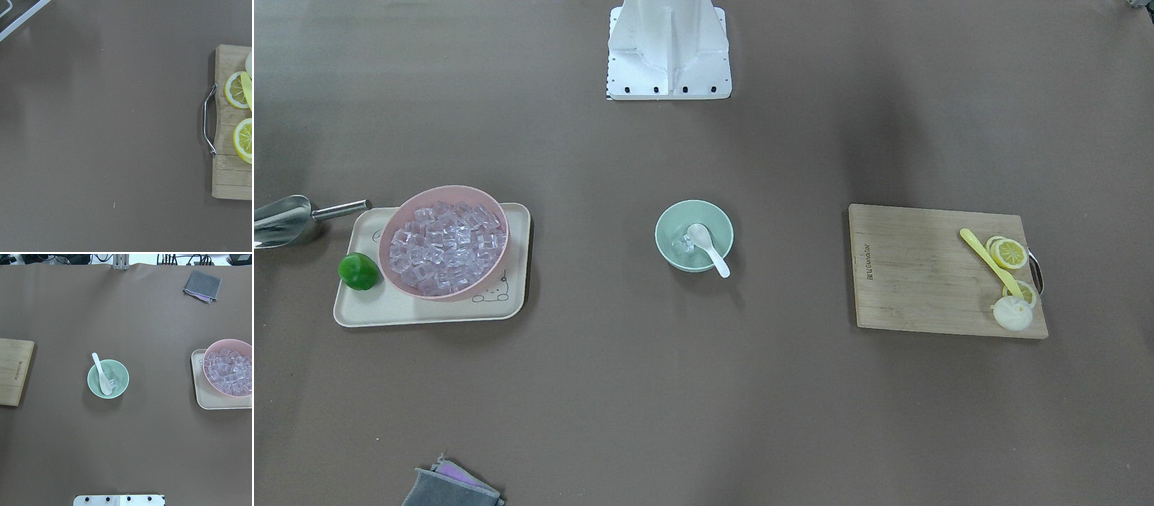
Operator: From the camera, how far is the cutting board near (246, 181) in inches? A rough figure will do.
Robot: 14
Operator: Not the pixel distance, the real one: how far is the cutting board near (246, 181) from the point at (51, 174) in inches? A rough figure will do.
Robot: 11
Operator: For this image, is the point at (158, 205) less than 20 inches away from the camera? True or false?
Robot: true
